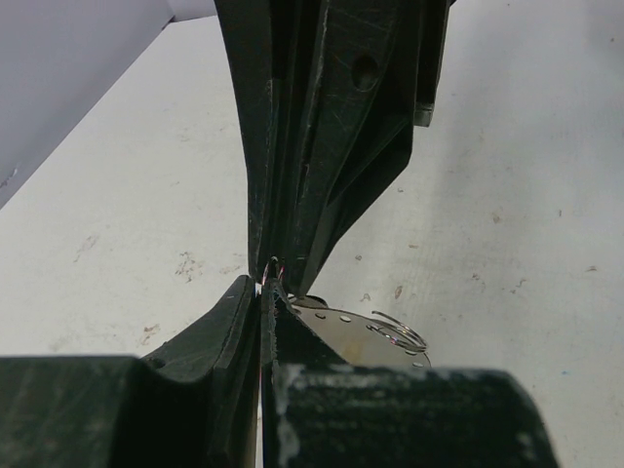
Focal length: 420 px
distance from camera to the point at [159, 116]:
57.8 centimetres
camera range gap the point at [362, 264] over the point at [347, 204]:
17.0 centimetres
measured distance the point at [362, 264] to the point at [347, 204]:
17.5 centimetres
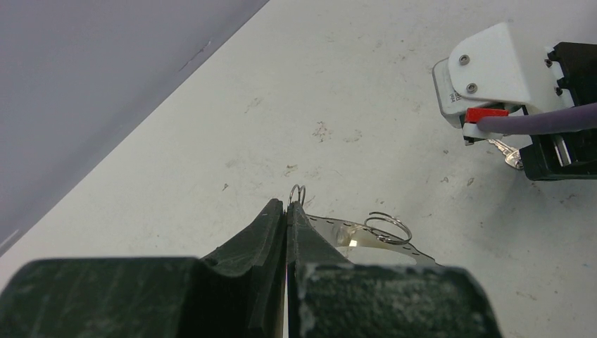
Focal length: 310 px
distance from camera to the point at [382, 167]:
35.8 centimetres
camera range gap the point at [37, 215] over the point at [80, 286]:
51.3 centimetres
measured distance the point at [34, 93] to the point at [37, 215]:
21.7 centimetres
